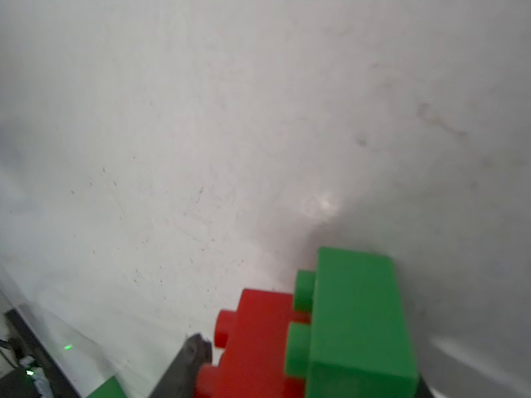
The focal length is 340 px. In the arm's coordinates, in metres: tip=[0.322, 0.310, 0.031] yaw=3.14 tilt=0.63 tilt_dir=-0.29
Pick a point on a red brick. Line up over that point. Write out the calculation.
Red brick: pixel (254, 378)
Where the gripper would land: (292, 351)
Gap right in the picture ≈ 0.006 m, ignoring height (the point only appears left of the landing spot because of the viewpoint)
Gap up in the picture ≈ 0.015 m, ignoring height (the point only appears below the landing spot because of the viewpoint)
Picture right, in the arm's axes = (cos(yaw), sin(yaw)) = (cos(3.14), sin(3.14)) = (-1.000, 0.002)
Picture up, in the arm's axes = (-sin(yaw), cos(yaw)) = (-0.002, -1.000)
Move = gap right × picture right + gap up × picture up = 0.006 × (-1.000, 0.002) + 0.015 × (-0.002, -1.000) = (-0.006, -0.015) m
Goal = tip + move = (0.322, 0.310) + (-0.006, -0.015) = (0.316, 0.295) m
Distance to move = √((-0.006)² + (-0.015)²) = 0.016 m
Lined up before moving (within 0.02 m)? 0.016 < 0.02, so yes
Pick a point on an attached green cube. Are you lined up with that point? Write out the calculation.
Attached green cube: pixel (358, 353)
Where the gripper would land: (292, 351)
Gap right in the picture ≈ 0.025 m
Gap up in the picture ≈ 0.027 m
Picture right, in the arm's axes = (cos(yaw), sin(yaw)) = (cos(3.14), sin(3.14)) = (-1.000, 0.002)
Picture up, in the arm's axes = (-sin(yaw), cos(yaw)) = (-0.002, -1.000)
Move = gap right × picture right + gap up × picture up = 0.025 × (-1.000, 0.002) + 0.027 × (-0.002, -1.000) = (-0.025, -0.027) m
Goal = tip + move = (0.322, 0.310) + (-0.025, -0.027) = (0.297, 0.283) m
Distance to move = √((-0.025)² + (-0.027)²) = 0.037 m
Lined up (within 0.02 m)? 0.037 ≥ 0.02, so no
